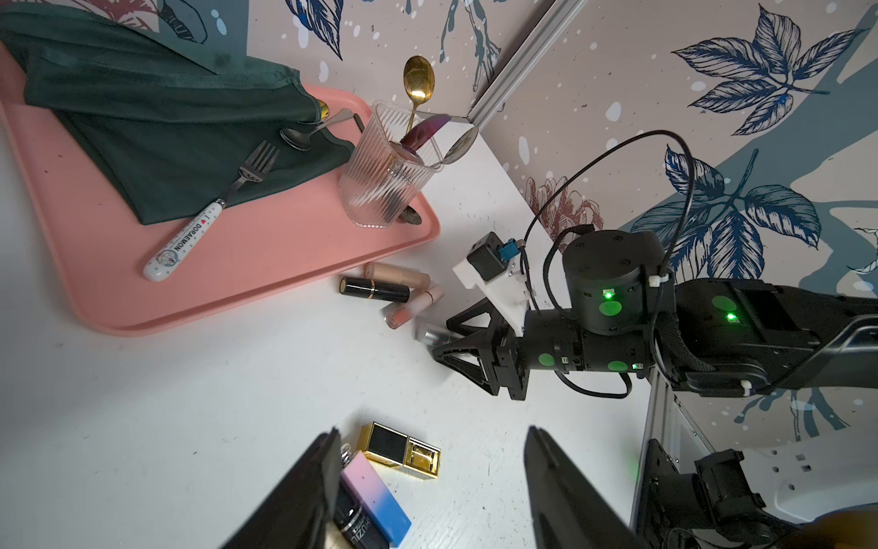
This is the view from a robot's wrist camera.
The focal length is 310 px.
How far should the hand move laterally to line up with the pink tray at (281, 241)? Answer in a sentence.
To line the gripper up with the pink tray, it needs to move 155 millimeters left.
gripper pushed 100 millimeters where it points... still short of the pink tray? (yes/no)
yes
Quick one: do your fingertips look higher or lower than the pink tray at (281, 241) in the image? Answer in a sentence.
In the image, the fingertips appear lower than the pink tray at (281, 241).
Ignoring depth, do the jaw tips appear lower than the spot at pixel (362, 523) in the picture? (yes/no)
No.
